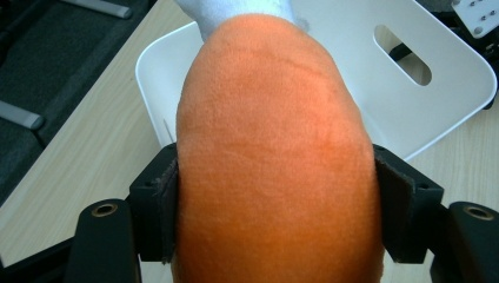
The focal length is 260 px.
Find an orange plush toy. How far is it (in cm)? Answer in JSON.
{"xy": [279, 218], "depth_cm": 6.5}
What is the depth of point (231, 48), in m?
0.080
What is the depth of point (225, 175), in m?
0.069
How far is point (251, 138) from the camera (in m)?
0.070
